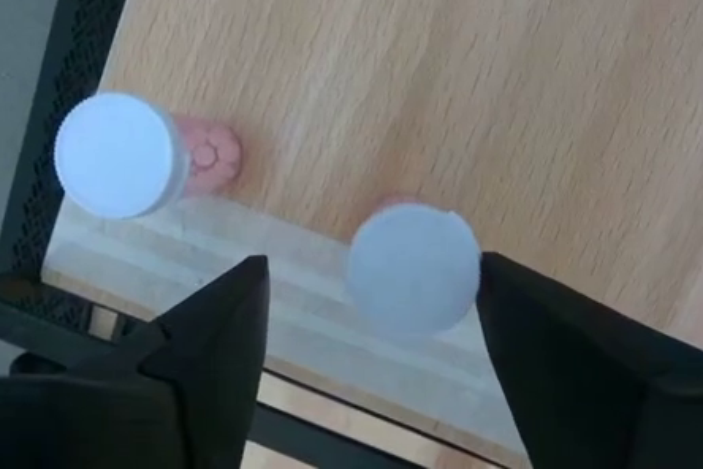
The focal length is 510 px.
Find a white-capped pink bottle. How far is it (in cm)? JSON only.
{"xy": [414, 266], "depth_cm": 10.0}
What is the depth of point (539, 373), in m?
0.080
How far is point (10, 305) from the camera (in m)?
0.145
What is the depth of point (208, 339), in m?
0.069
